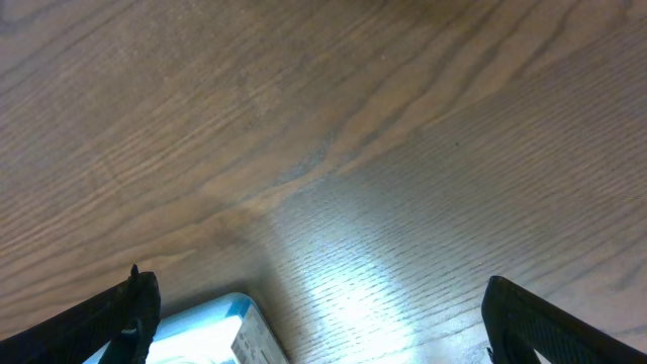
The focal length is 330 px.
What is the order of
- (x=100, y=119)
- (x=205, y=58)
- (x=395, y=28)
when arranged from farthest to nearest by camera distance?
(x=100, y=119)
(x=205, y=58)
(x=395, y=28)

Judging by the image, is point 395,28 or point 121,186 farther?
point 121,186

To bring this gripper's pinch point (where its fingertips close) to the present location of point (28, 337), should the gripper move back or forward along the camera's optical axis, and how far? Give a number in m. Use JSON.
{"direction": "back", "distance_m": 0.035}

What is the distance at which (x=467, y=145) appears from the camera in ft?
0.794

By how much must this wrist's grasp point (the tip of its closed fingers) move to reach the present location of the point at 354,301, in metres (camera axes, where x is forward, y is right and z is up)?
(0.185, 0.029, -0.069)

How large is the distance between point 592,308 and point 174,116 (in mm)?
366

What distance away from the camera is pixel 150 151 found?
27.6 centimetres

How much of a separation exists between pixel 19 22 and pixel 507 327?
38.6cm

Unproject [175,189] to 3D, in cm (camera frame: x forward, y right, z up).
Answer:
(28.0, -12.4, -0.8)

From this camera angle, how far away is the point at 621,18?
0.214 m

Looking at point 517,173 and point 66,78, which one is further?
point 66,78

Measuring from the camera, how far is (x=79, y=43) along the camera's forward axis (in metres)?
0.265

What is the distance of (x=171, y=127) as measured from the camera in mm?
269

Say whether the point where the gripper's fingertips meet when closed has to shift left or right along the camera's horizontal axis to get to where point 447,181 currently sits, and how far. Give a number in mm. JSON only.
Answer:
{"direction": "right", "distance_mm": 97}

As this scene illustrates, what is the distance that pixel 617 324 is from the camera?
0.254 m

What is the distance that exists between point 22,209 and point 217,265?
19.5 cm

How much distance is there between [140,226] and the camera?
0.292m

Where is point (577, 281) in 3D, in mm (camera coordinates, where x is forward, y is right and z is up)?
(251, 199, -78)

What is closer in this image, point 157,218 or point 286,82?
point 286,82

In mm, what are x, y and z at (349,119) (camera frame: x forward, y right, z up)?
(250, 22, 46)

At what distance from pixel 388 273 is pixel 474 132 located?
0.129 m

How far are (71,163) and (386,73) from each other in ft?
0.922

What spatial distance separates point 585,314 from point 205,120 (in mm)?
339

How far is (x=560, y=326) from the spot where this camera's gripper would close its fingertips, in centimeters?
5.7

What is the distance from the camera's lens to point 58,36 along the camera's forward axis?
0.873ft

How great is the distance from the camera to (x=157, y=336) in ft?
0.960

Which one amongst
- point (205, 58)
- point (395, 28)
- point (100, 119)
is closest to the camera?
point (395, 28)
